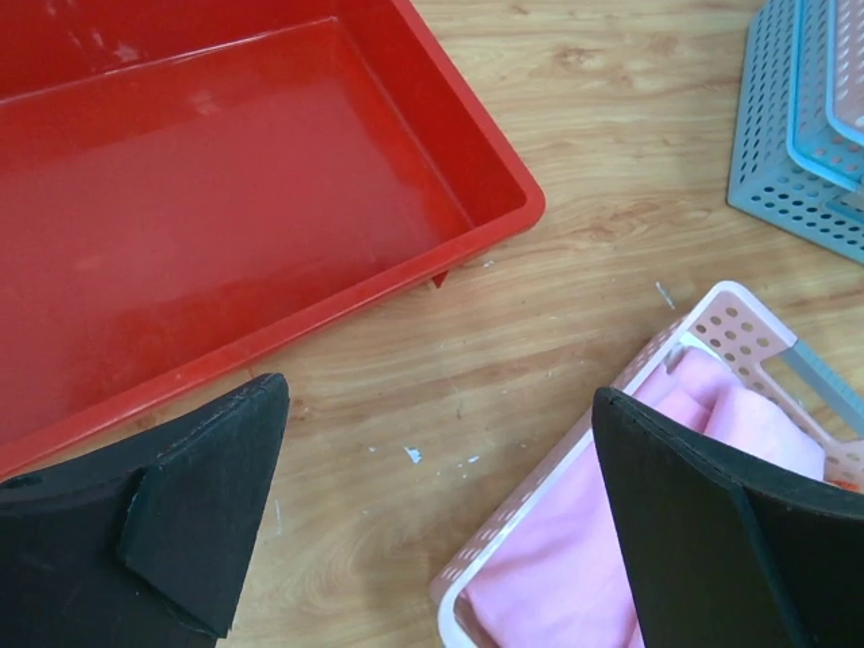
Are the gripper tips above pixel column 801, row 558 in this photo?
yes
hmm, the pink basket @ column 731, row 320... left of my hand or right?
right
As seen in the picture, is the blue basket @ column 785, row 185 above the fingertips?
yes
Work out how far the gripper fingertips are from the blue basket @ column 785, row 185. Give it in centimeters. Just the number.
44.3
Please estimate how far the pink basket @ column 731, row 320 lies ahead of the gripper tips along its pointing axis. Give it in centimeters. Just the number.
16.2
